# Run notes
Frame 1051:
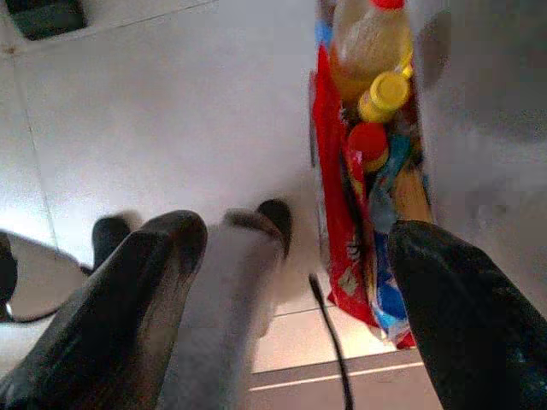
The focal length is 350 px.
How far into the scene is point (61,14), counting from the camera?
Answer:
It's 0.61 metres away.
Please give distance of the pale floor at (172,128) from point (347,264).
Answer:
0.40 metres
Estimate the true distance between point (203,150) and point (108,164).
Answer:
Looks like 0.18 metres.
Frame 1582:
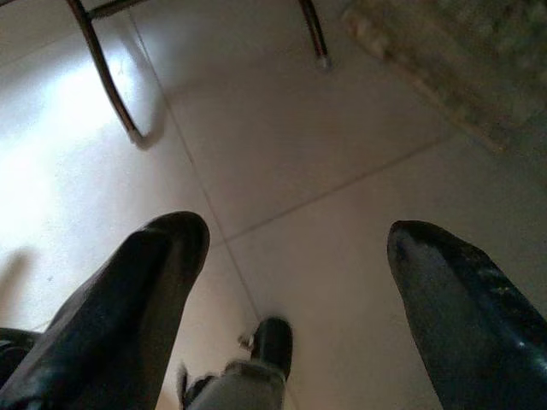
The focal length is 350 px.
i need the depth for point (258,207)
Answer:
About 0.65 metres.
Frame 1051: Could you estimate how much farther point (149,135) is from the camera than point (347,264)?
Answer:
By about 0.23 metres.
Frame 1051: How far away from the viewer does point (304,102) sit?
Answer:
Its depth is about 0.59 metres.
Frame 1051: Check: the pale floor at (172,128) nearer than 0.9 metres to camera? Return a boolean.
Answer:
True
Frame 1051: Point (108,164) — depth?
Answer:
It's roughly 0.64 metres from the lens.
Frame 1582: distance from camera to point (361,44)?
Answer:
It's about 0.70 metres away.
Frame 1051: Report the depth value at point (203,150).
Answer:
The camera is 0.62 metres from point (203,150).
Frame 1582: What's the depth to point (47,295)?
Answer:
0.69 metres or so.
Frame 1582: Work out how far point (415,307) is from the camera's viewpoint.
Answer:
About 0.08 metres.
